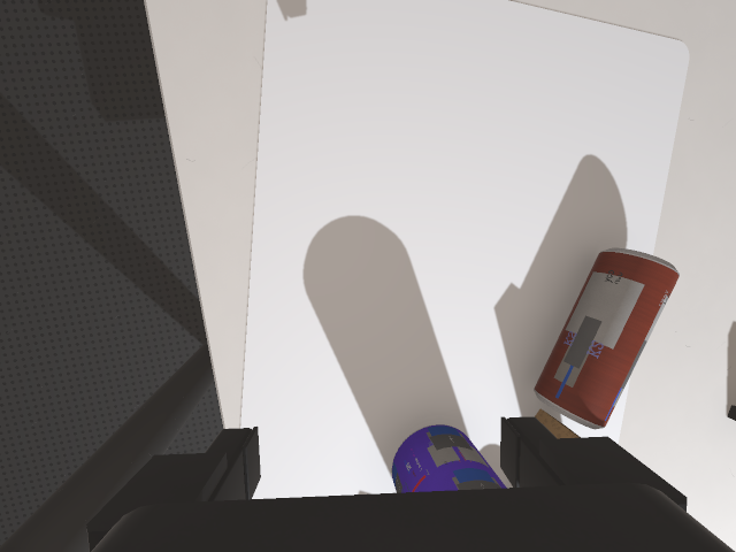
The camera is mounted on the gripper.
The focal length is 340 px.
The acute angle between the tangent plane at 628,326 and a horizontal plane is 20°.
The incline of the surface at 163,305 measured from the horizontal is 0°.
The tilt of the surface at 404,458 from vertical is 0°.
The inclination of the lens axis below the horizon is 79°.
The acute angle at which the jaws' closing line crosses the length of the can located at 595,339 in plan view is 64°.
